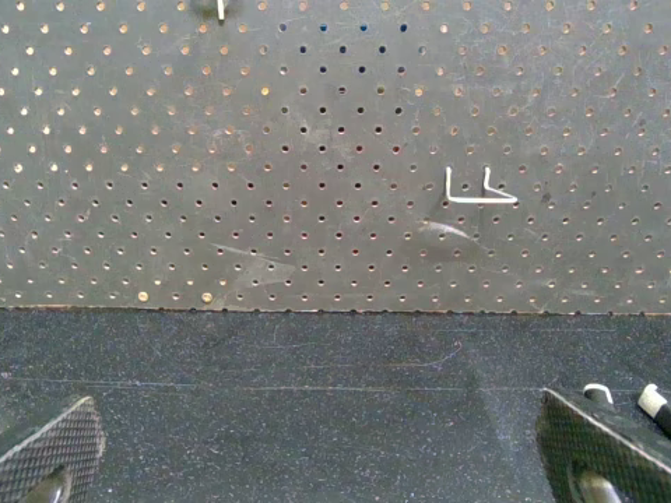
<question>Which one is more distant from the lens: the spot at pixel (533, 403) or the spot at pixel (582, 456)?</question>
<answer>the spot at pixel (533, 403)</answer>
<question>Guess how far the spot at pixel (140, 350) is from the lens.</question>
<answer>32.2 cm</answer>
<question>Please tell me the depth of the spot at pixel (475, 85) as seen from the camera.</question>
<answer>30.6 cm</answer>
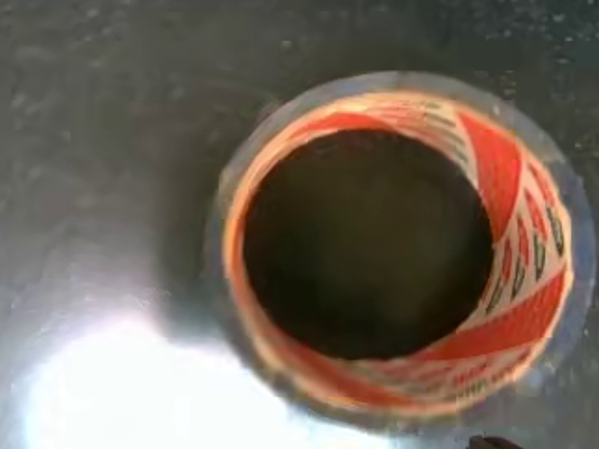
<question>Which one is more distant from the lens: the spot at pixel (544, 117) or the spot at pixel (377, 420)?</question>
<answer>the spot at pixel (544, 117)</answer>
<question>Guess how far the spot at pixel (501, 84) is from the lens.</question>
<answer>20.3 cm</answer>
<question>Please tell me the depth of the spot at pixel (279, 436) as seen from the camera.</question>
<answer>20.1 cm</answer>
